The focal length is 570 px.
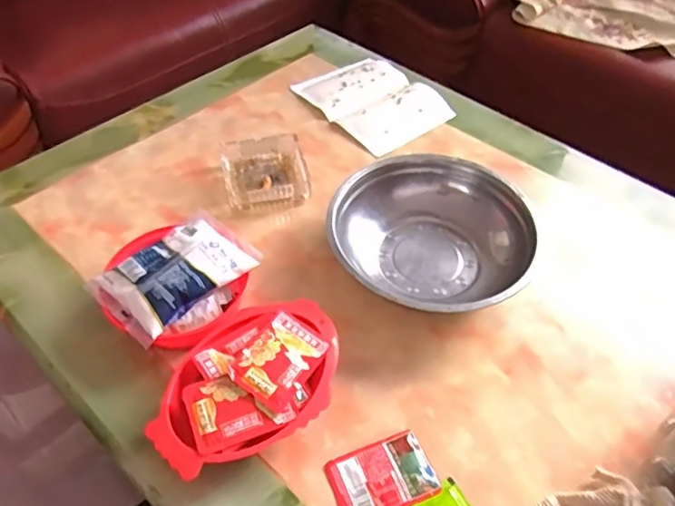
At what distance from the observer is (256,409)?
56.6 centimetres

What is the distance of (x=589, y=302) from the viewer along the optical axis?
721 mm

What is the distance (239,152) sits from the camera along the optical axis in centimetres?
88.4

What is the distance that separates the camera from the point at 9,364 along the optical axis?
129.8 centimetres

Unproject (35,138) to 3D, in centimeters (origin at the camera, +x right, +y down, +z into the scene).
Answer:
(-65.6, -25.0, 124.4)

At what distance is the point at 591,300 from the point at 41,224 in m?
0.75

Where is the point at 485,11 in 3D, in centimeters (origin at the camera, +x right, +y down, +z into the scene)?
(36.0, -58.6, 138.7)

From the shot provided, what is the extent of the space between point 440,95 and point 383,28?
841mm

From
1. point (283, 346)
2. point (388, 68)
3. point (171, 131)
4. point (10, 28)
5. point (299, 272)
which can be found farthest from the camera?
point (10, 28)

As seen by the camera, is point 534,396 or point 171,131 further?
point 171,131

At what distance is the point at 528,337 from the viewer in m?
0.68

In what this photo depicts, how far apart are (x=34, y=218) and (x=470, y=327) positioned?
2.040 feet

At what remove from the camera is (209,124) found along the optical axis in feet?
3.18

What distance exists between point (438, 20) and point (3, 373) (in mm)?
1504

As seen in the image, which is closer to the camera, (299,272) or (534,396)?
(534,396)

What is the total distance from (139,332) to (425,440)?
328mm

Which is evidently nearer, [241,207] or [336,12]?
[241,207]

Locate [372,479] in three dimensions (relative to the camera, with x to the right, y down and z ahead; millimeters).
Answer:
(35, 224, 567)

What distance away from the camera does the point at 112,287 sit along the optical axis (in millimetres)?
647

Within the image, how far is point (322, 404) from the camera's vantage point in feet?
1.89

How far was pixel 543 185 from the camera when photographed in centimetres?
87.2

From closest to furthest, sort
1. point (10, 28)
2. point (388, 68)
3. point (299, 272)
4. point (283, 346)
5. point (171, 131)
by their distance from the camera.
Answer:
point (283, 346), point (299, 272), point (171, 131), point (388, 68), point (10, 28)

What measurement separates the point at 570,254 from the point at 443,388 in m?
0.28
